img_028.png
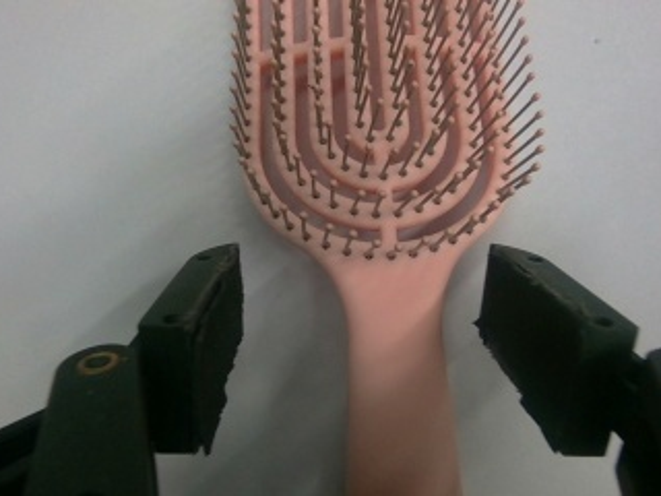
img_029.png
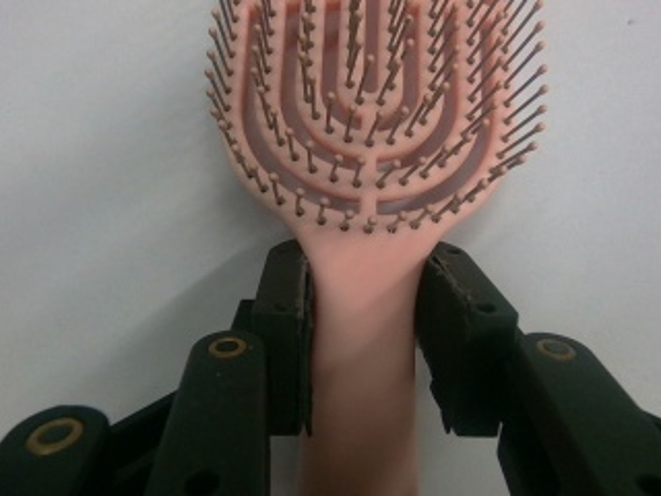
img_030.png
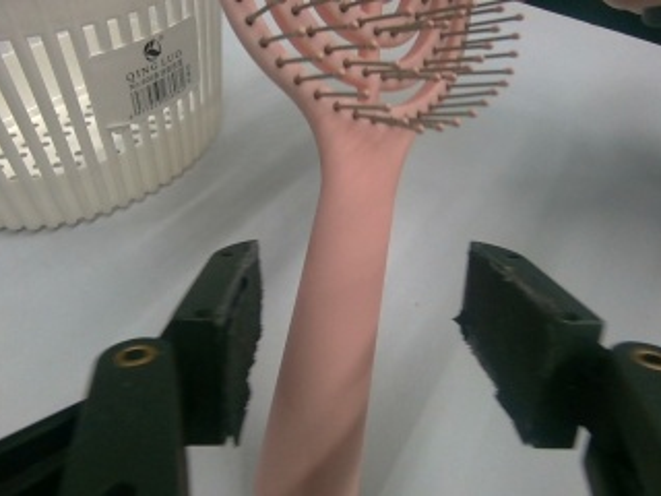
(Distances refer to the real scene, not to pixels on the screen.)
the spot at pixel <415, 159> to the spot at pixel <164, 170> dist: 13.7 cm.
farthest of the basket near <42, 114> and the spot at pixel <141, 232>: The spot at pixel <141, 232>.
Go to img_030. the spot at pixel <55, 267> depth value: 18.2 cm.
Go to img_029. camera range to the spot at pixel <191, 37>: 12.0 cm.
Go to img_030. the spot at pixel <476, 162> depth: 26.4 cm.
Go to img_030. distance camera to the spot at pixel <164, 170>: 20.5 cm.
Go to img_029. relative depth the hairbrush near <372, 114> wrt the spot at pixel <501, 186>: -3.1 cm.
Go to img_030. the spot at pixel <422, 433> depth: 15.9 cm.
